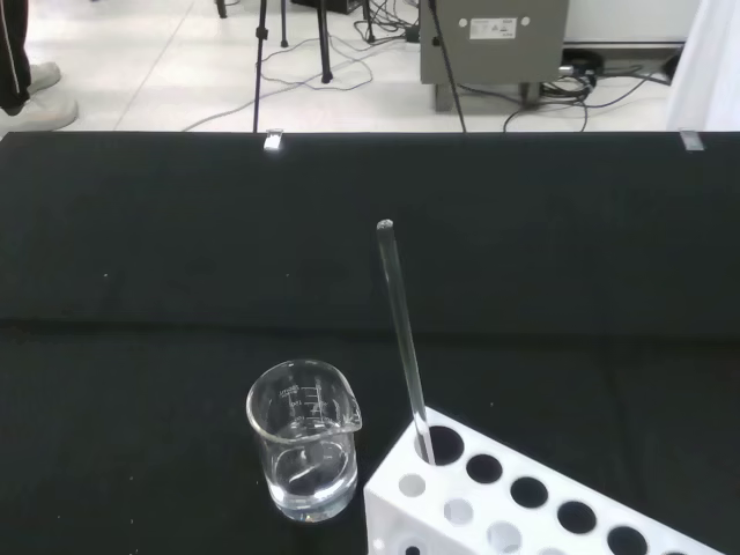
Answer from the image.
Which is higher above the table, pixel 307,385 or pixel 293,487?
Pixel 307,385.

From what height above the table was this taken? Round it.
0.46m.

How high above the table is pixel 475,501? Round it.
0.09m.

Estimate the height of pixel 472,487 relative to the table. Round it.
0.09m.

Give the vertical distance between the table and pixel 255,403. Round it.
0.09m.

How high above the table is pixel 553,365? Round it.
0.00m.

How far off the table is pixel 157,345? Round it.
0.00m.

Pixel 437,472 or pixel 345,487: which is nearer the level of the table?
Pixel 345,487.

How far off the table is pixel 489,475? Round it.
0.09m.

